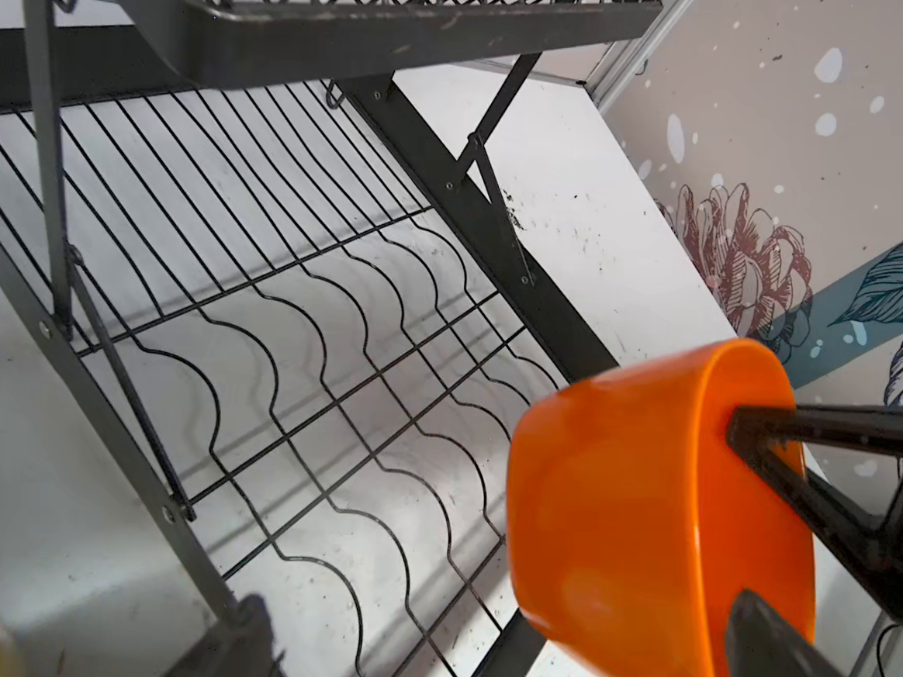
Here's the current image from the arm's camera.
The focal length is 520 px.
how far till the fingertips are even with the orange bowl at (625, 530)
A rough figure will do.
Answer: Along where the gripper points, the separation between its tips and the orange bowl at (625, 530) is 6 cm.
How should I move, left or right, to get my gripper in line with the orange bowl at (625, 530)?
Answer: To line up with the orange bowl at (625, 530), the gripper must shift right.
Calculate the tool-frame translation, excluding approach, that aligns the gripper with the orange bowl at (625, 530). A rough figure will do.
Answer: To line the gripper up with the orange bowl at (625, 530) in its own frame, it should move 4 cm to the right and 5 cm down.
